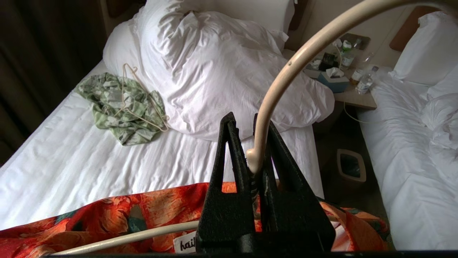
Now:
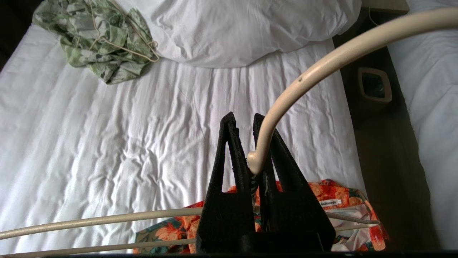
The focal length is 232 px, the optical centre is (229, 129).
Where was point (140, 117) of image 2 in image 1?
[145, 176]
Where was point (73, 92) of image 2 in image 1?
[93, 149]
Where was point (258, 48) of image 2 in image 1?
[248, 130]
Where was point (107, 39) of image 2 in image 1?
[130, 110]
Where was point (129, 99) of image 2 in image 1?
[138, 159]
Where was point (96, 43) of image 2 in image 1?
[120, 111]
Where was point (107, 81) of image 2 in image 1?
[123, 143]
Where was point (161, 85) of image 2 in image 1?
[166, 150]
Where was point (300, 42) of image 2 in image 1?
[283, 127]
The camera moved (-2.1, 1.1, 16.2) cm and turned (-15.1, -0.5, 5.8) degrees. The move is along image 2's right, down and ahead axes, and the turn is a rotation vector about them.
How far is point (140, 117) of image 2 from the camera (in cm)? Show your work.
In image 1: (145, 176)
Lens distortion: small
Without the rotation = (145, 176) rotated by (15.1, 0.5, -5.8) degrees = (151, 122)
Parallax in x = 151 − 140 = 11 px
Pixels from centre = 151 − 229 = -78 px
Depth = (focal length × move right − pixels from centre × move ahead) ÷ parallax = (232 × (-2.1) − (-78) × 16.2) ÷ 11 = (-487.2 − (-1263.6)) ÷ 11 = 776.4 ÷ 11 = 70.6 cm
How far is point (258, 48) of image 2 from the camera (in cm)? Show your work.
In image 1: (248, 130)
Lens distortion: small
Without the rotation = (248, 130) rotated by (15.1, 0.5, -5.8) degrees = (248, 65)
Parallax in y = 65 − 48 = 17 px
Pixels from centre = 65 − 129 = -64 px
Depth = (focal length × move down − pixels from centre × move ahead) ÷ parallax = (232 × 1.1 − (-64) × 16.2) ÷ 17 = (255.2 − (-1036.8)) ÷ 17 = 1292 ÷ 17 = 76.0 cm
